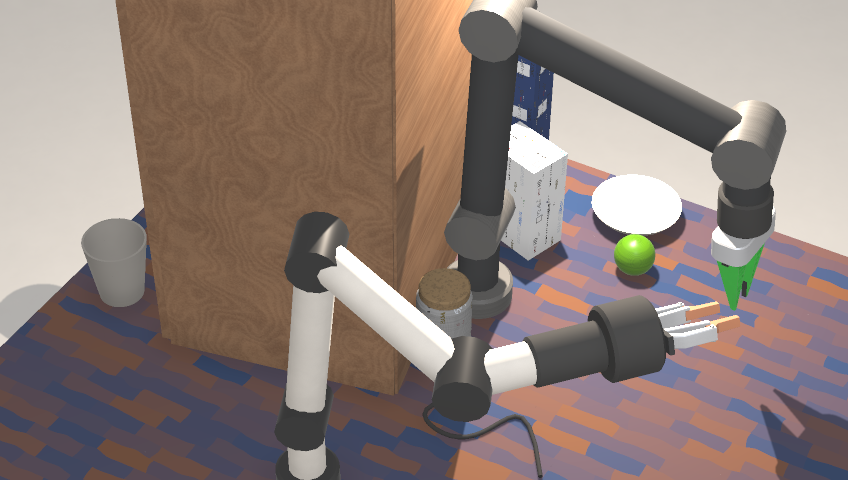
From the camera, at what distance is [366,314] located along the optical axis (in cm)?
175.8

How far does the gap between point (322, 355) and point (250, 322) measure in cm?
29.8

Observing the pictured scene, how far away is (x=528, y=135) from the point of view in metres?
2.318

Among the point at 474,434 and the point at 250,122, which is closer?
the point at 250,122

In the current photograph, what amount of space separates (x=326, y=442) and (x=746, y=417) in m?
0.532

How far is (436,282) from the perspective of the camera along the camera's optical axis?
214.1 centimetres

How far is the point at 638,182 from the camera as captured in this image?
2464 mm

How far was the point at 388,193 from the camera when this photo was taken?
195.0cm

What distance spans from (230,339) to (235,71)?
44.2cm

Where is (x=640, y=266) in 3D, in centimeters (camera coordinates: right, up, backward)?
(29.4, -3.6, -231.3)

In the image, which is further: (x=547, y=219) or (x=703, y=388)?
(x=547, y=219)

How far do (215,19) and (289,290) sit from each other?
15.70 inches

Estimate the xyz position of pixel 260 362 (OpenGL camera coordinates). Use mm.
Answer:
(-213, -159, -2216)

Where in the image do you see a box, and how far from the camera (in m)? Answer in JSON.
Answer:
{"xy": [534, 191], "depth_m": 2.283}

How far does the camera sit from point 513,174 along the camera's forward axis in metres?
2.297

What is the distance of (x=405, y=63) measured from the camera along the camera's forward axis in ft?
6.130

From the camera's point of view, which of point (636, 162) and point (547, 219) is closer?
point (547, 219)

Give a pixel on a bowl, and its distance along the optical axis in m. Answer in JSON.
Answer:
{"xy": [636, 204], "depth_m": 2.450}

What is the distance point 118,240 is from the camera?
230.1 cm
